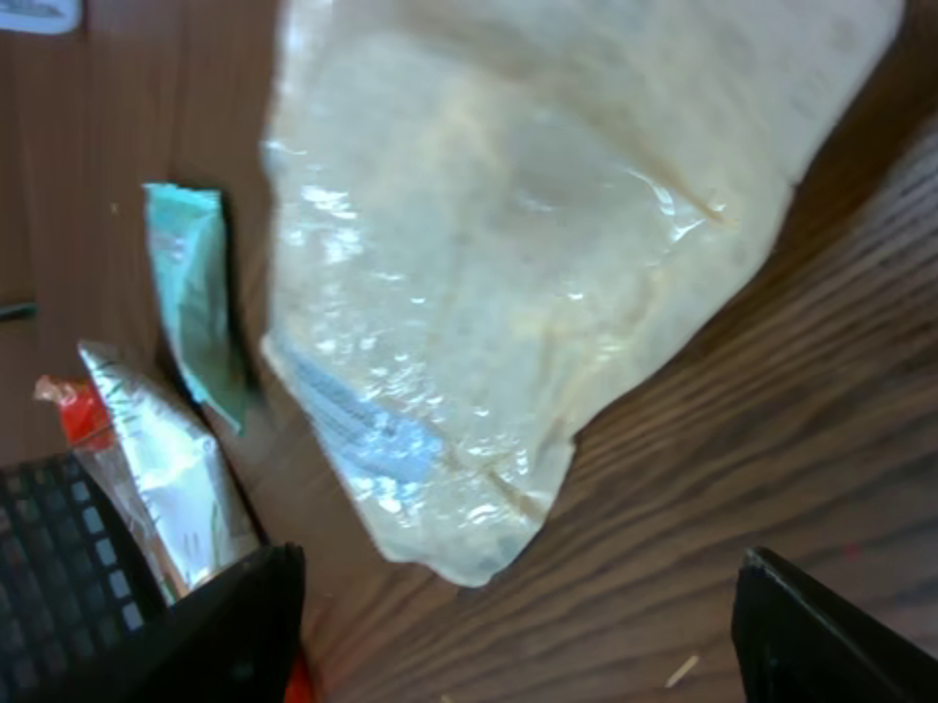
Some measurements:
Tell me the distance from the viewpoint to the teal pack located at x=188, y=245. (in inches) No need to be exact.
12 inches
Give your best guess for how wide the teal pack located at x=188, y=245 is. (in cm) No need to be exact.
4 centimetres
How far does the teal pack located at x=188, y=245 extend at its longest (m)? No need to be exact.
0.11 metres
